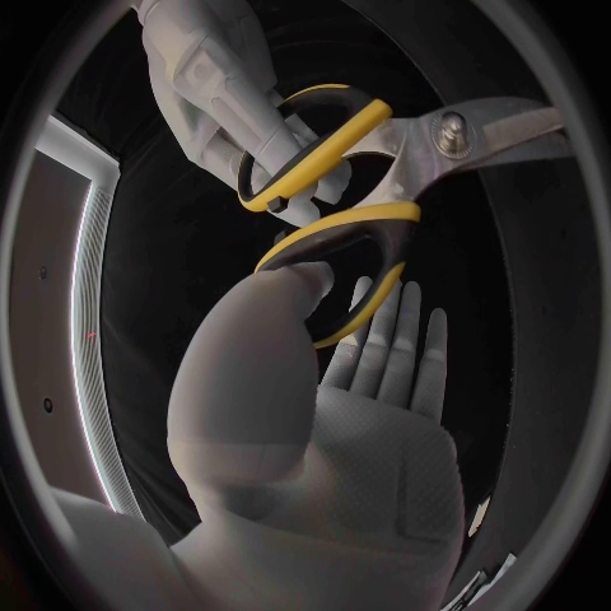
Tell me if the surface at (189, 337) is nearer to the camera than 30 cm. No.
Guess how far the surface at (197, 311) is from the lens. 45.5 cm.
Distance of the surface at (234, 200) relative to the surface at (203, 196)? 14.3 cm.
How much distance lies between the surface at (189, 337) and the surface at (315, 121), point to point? 67.5 cm.
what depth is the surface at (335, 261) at 41.0 cm.
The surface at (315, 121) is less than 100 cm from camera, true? Yes.
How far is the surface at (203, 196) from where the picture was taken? 47.8 cm.
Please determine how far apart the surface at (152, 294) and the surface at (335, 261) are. 67.1 cm.
